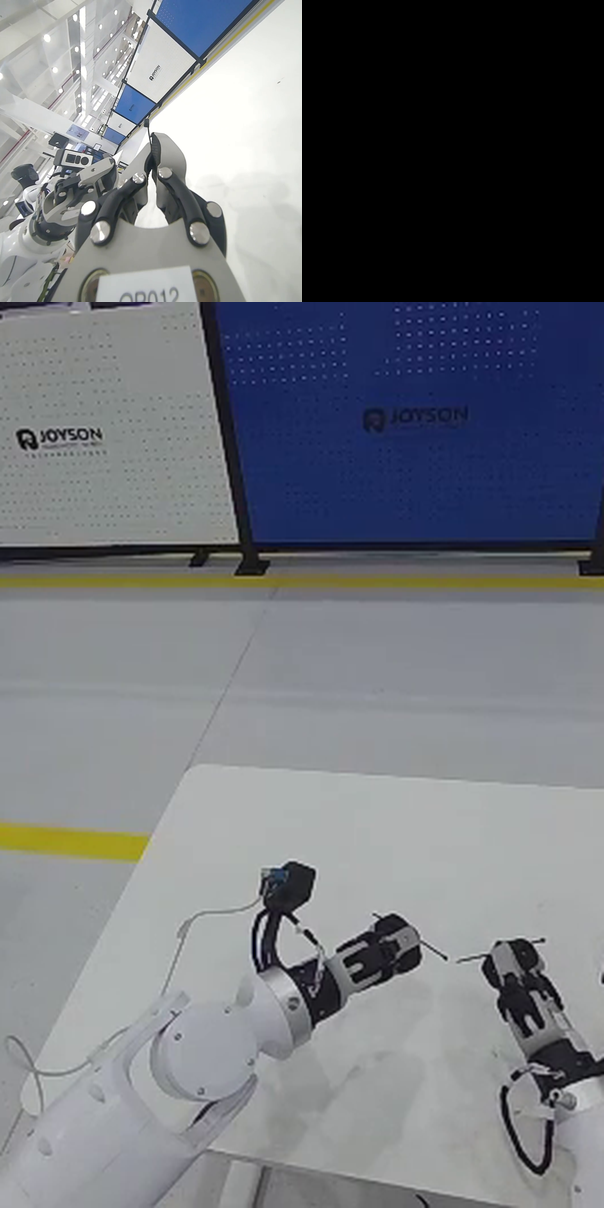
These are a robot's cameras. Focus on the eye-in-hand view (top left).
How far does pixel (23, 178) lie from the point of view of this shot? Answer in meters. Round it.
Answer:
1.41 m.
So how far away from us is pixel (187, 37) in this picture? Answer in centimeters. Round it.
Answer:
177 cm.
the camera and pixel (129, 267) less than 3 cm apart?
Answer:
No.
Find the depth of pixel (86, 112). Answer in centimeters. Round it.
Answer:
585 cm.
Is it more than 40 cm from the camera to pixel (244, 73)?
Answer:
No.
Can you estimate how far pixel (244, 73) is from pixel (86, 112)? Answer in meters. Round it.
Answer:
6.62 m.
